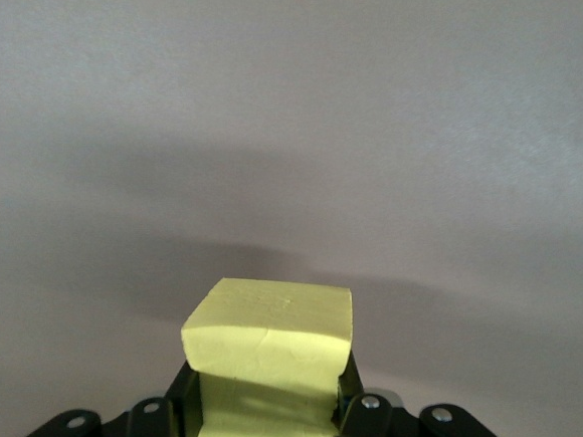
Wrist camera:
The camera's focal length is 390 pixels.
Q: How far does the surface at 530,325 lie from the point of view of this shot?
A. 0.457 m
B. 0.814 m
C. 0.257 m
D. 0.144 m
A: C
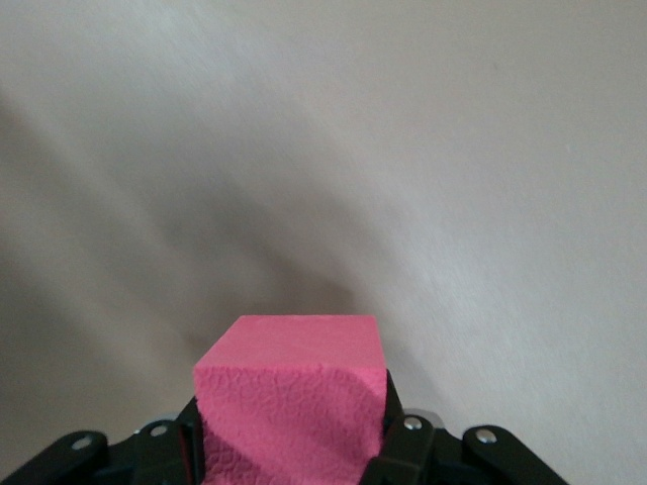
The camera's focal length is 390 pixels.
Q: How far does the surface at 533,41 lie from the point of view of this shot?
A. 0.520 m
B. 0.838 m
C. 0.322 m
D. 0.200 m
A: D
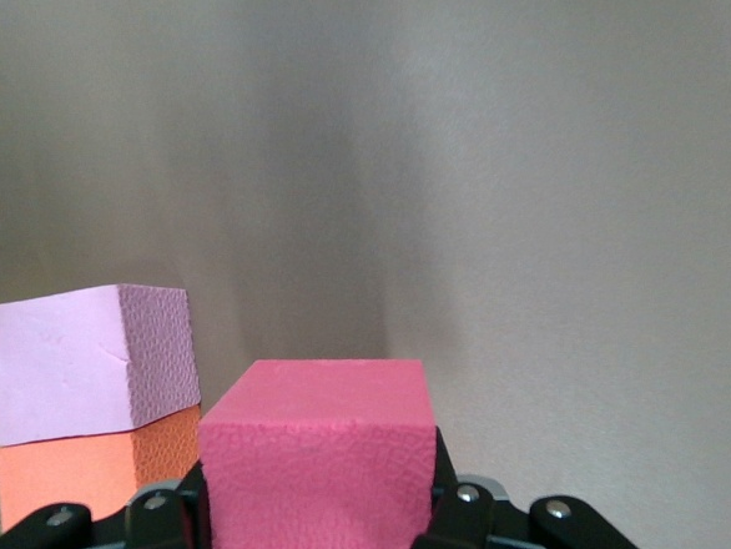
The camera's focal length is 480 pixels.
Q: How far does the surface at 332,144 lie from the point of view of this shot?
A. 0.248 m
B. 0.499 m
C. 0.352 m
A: A
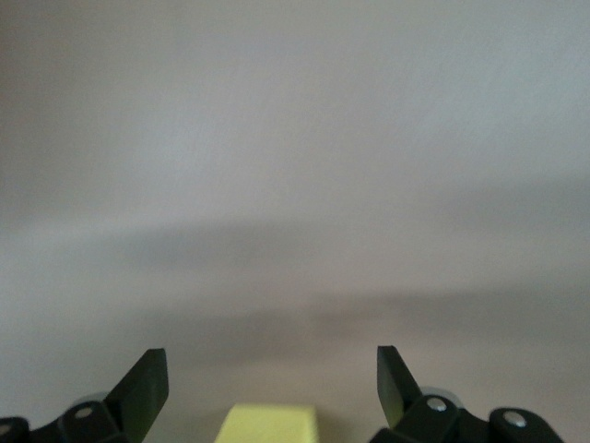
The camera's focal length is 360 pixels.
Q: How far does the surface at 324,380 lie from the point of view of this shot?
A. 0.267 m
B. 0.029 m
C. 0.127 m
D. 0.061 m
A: A
